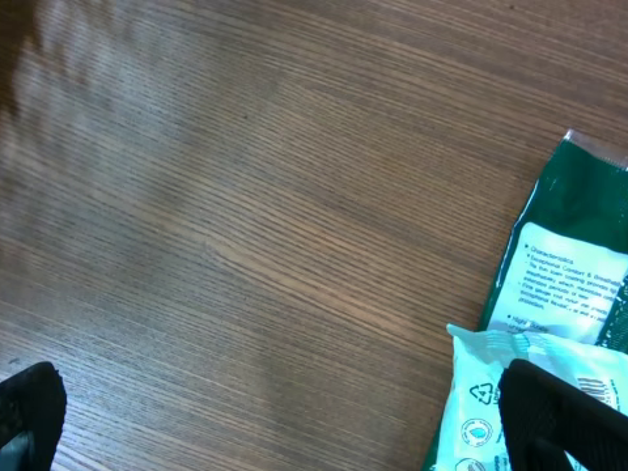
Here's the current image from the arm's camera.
1. the depth at the surface at (124, 276)?
0.212 metres
2. I want to know how far the surface at (93, 382) is from the camera.
0.213 metres
3. Tell me the distance between the camera and the surface at (312, 83).
0.213 metres
4. Please give distance of the surface at (124, 276) from the surface at (93, 382).
0.058 metres
5. Tell me how far into the scene the surface at (270, 421) sits, measured from the camera.
0.216 metres
6. How far off is the surface at (153, 365) from whoever took this picture?
0.213 metres
7. Length of the straight line joining the surface at (312, 83) and the surface at (270, 421)?
0.173 metres
8. How far do you reckon the surface at (153, 365) is from the surface at (77, 421)?
0.051 metres
